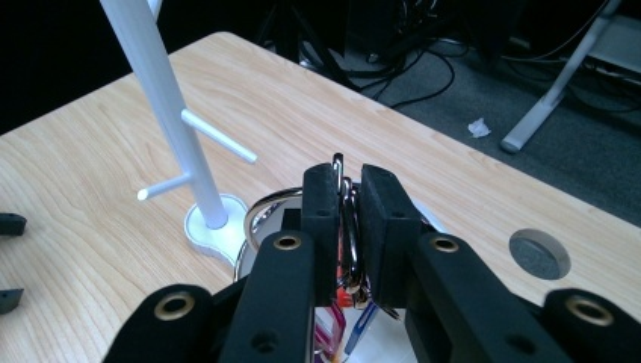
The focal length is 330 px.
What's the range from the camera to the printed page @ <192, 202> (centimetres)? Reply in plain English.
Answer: I'd need a view that shows the printed page, and this one doesn't.
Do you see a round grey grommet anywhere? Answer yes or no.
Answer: Yes
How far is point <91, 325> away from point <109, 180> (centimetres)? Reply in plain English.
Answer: My estimate is 16 cm.
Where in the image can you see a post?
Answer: <167, 97>
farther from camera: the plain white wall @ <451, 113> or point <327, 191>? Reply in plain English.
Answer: I don't see the plain white wall anywhere in the frame.
